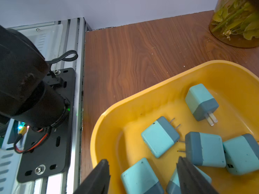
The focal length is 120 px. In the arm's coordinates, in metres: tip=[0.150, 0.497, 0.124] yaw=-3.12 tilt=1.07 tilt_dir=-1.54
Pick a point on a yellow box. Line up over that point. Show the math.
Yellow box: pixel (148, 94)
Where the gripper would land: (140, 173)
Gap right in the picture ≈ 0.012 m
Gap up in the picture ≈ 0.092 m
Picture right, in the arm's axes = (cos(yaw), sin(yaw)) = (cos(-3.12), sin(-3.12)) = (-1.000, -0.022)
Picture up, in the arm's axes = (-sin(yaw), cos(yaw)) = (0.022, -1.000)
Move = gap right × picture right + gap up × picture up = 0.012 × (-1.000, -0.022) + 0.092 × (0.022, -1.000) = (-0.010, -0.092) m
Goal = tip + move = (0.150, 0.497) + (-0.010, -0.092) = (0.140, 0.405) m
Length of the move = √((-0.010)² + (-0.092)²) = 0.093 m
Lined up to begin with (within 0.02 m)? 0.093 ≥ 0.02, so no
